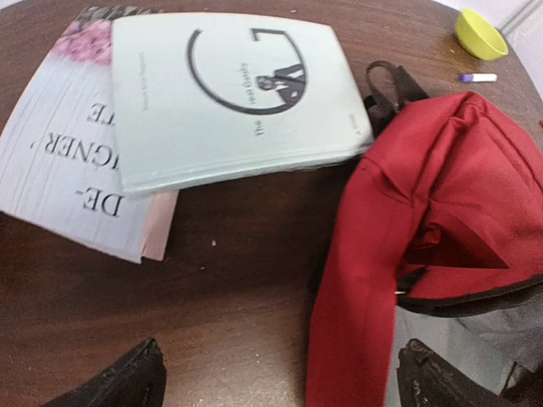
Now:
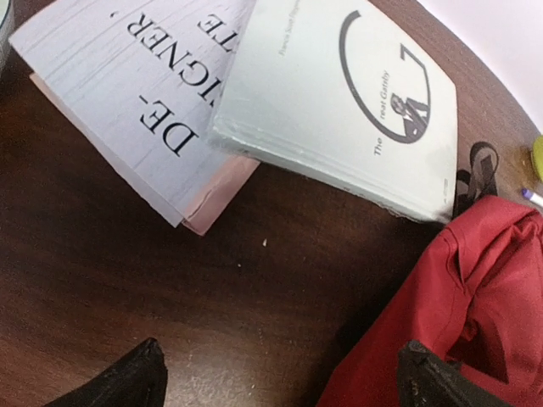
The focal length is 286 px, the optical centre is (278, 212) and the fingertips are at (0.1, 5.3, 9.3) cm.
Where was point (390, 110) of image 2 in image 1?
[259, 92]
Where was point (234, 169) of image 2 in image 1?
[159, 204]
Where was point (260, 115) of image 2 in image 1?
[150, 162]
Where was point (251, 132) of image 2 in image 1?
[148, 179]
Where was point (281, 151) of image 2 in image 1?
[177, 178]
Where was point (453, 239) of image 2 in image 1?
[372, 164]
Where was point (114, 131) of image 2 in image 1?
[72, 223]
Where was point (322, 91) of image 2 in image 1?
[189, 116]
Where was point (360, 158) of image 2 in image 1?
[245, 147]
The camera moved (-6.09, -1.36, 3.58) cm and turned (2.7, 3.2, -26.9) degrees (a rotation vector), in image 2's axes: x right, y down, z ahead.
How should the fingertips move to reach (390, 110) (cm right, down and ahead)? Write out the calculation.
Match in image 1: (259, 92)
Lens distortion: too large to triangulate
Depth ≈ 17.8 cm
Right of the camera ≈ 7.7 cm
Down from the camera ≈ -7.0 cm
Offset = (right, down, depth) - fingertips = (7.7, -7.0, 17.8) - (0.1, 5.3, 9.3) = (7.6, -12.3, 8.5) cm
Is that point where the fingertips would close? no
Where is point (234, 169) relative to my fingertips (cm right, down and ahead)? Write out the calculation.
Match in image 1: (159, 204)
Lens distortion: too large to triangulate
Depth ≈ 14.6 cm
Right of the camera = (x - centre x) · depth / focal length = (234 - 278) · 14.6 / 286 = -2.2 cm
Down from the camera = (y - centre y) · depth / focal length = (169 - 212) · 14.6 / 286 = -2.2 cm
Offset = (right, down, depth) - fingertips = (-2.2, -2.2, 14.6) - (0.1, 5.3, 9.3) = (-2.3, -7.5, 5.3) cm
Is that point where the fingertips would close? no
